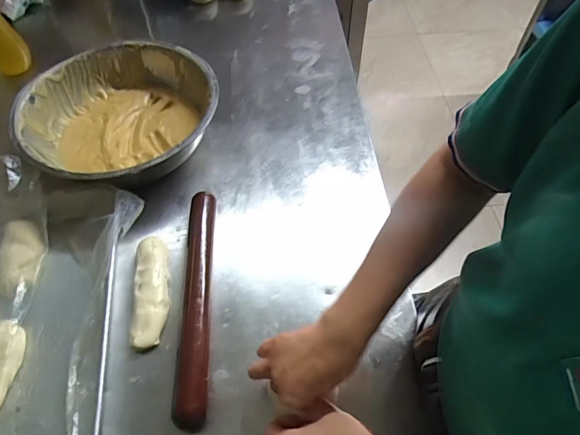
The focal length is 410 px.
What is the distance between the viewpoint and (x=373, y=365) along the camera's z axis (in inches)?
20.90

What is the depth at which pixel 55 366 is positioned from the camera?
0.523 metres

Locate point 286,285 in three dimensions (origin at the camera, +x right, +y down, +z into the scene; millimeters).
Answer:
(-6, 96, 578)

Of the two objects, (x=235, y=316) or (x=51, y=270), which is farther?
(x=51, y=270)

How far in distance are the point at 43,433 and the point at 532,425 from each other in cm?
50.9

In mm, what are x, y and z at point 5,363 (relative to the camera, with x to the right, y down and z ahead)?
(-350, 180, 502)

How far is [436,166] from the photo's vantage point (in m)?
0.399

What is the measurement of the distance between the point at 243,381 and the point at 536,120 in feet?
1.384

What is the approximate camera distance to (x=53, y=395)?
19.81 inches

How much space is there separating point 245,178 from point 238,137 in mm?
103

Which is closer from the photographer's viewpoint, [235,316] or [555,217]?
[555,217]

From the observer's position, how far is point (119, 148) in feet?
2.333

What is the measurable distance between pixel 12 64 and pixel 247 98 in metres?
0.511

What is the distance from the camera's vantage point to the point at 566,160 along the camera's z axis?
9.20 inches

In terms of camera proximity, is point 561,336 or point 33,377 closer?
point 561,336

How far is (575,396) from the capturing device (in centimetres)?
20.4

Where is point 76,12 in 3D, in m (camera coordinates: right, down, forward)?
(-0.602, -0.578, 1.157)

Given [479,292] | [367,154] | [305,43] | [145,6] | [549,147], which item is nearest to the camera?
[549,147]

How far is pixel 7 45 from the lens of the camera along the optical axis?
2.753 feet

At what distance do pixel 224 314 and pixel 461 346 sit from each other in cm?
32.5

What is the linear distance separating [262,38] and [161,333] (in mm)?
666

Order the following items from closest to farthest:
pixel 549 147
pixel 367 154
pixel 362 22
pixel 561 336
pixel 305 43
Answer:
pixel 561 336 < pixel 549 147 < pixel 367 154 < pixel 305 43 < pixel 362 22

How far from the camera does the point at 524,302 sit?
0.240 metres
